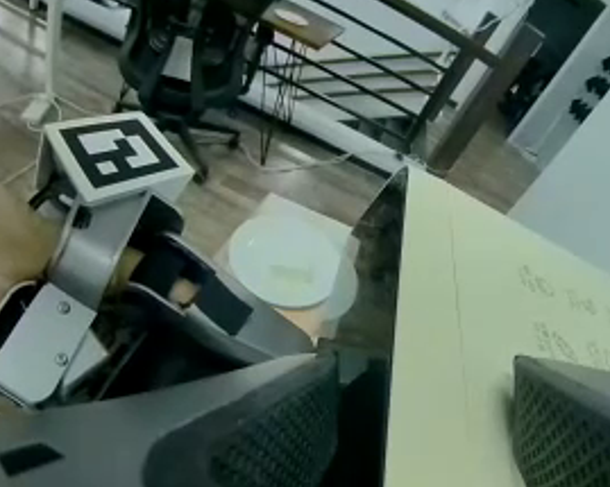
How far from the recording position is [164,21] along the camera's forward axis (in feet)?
3.623

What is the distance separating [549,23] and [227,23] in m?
3.791

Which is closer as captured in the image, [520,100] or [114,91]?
[114,91]

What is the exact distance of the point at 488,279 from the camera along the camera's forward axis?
117 mm

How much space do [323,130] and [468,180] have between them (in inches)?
50.29

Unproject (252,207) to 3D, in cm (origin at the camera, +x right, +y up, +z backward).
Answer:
(-22.8, 15.3, -154.2)

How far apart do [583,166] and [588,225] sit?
169mm

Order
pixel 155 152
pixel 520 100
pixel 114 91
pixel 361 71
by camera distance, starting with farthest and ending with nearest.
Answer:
1. pixel 520 100
2. pixel 361 71
3. pixel 114 91
4. pixel 155 152

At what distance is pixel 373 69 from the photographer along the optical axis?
2028 mm

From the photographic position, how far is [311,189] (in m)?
1.739

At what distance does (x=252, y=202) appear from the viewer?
1558mm

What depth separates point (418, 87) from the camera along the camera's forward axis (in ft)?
6.567

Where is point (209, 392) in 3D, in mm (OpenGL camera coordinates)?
(-21, -32, -75)

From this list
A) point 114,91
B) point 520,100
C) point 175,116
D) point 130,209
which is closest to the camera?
point 130,209

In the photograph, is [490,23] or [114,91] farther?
[490,23]

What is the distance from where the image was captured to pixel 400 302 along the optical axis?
0.105m

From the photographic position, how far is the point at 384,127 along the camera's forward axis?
2.009m

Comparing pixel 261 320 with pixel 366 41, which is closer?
pixel 261 320

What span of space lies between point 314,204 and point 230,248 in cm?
124.5

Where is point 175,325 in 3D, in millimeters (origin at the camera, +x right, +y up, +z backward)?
(-62, -39, -170)

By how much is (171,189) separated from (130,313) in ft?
0.209

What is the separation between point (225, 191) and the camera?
1.552m

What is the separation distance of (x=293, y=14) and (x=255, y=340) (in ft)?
5.486
